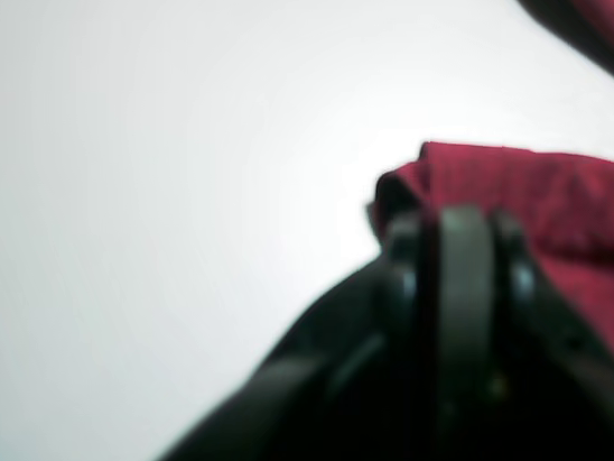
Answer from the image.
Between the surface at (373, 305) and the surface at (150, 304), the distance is 4.6 cm.
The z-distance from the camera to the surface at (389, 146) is 13.5 cm.
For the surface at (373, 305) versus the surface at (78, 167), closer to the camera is the surface at (373, 305).
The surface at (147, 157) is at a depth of 13.2 cm.
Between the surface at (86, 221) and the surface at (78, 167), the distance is 1.2 cm.
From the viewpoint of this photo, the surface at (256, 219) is 12.8 cm away.
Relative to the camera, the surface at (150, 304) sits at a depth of 12.0 cm.
